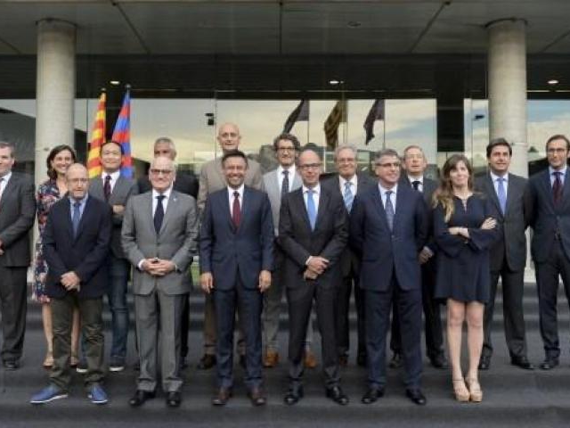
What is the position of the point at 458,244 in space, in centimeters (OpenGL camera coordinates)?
(132, -23, -466)

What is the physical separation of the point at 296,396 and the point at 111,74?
10608 millimetres

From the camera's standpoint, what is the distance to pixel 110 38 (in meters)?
11.6

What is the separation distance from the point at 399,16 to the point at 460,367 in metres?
7.12

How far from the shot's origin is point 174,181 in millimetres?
5351

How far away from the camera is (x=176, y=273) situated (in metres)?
4.62

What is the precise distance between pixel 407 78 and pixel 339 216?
965 cm

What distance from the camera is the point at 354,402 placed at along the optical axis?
4.74m

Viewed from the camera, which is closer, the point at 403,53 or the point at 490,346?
the point at 490,346

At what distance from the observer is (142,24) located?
10744mm

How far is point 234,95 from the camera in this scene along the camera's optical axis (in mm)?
13709

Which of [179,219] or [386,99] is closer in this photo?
[179,219]

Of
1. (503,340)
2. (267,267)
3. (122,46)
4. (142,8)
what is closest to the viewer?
(267,267)

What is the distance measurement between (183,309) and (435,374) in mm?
2182

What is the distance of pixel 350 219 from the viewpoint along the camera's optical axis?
4.84m

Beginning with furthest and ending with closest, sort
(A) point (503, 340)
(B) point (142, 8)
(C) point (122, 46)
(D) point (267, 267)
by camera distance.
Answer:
(C) point (122, 46) → (B) point (142, 8) → (A) point (503, 340) → (D) point (267, 267)

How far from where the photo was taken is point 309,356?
5.38 metres

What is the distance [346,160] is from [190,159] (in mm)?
8833

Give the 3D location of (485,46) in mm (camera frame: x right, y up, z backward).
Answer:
(3924, 3263, -11965)

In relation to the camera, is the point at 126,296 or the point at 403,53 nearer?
the point at 126,296

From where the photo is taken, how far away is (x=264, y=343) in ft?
18.4

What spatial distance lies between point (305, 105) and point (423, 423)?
9.99 meters

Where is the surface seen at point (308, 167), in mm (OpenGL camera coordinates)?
(181, 360, -4697)
